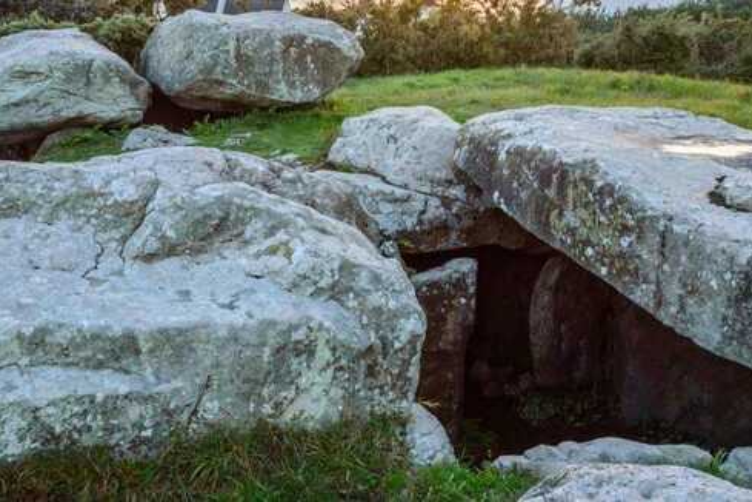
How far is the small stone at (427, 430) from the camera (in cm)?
557.4
